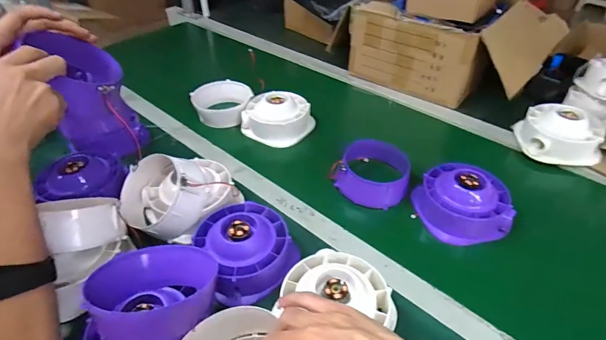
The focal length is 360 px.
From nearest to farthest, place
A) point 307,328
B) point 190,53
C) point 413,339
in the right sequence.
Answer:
point 307,328 < point 413,339 < point 190,53

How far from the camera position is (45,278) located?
373 millimetres

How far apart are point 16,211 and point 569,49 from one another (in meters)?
1.942

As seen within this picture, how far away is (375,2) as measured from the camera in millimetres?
825

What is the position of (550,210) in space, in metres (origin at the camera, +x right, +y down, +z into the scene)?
(0.476, 0.078, 0.696)

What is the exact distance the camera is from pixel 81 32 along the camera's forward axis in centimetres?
47.4

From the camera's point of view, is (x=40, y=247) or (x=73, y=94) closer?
(x=40, y=247)

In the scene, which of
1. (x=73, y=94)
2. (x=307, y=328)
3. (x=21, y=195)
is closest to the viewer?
(x=307, y=328)

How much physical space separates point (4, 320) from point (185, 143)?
436 millimetres

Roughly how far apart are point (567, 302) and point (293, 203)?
549 mm

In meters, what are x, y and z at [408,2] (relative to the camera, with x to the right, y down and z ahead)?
(0.267, -0.423, 0.931)

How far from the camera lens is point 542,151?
2.221ft

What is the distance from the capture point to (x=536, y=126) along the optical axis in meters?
0.683

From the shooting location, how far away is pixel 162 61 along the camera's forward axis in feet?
4.063

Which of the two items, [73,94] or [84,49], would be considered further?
[73,94]

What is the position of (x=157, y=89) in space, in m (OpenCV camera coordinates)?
(-0.494, -0.272, 1.252)

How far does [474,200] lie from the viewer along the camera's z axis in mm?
565

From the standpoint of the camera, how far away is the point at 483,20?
0.873m

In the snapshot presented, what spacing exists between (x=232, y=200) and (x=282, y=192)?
95 millimetres

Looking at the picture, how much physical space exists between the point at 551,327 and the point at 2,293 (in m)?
0.859

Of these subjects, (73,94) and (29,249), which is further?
(73,94)

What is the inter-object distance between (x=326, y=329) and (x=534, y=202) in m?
0.648

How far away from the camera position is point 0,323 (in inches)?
12.91
